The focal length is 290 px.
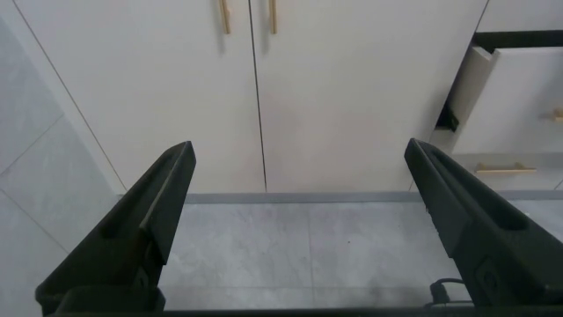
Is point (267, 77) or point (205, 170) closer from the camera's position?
point (267, 77)

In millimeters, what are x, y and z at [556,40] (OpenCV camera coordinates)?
(536, -234, 544)

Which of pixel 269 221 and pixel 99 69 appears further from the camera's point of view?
pixel 269 221

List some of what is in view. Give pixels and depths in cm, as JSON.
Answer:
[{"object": "cabinet doors", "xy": [255, 79], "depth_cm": 59.3}]

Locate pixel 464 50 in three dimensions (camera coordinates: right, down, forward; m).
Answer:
(0.365, -0.220, 0.555)

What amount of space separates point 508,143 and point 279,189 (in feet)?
1.953

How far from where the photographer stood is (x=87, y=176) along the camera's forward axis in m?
0.703

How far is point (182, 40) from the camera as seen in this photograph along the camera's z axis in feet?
1.741

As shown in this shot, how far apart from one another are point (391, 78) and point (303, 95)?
18.8 cm

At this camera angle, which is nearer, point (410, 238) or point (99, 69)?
point (99, 69)

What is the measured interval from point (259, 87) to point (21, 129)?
0.457m

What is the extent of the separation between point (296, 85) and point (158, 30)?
0.281 metres

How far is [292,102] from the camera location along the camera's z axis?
634 millimetres

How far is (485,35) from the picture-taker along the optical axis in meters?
0.539

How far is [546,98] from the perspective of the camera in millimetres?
586

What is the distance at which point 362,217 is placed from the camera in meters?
0.914

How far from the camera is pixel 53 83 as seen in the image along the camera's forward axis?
579mm

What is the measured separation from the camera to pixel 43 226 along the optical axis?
0.573m
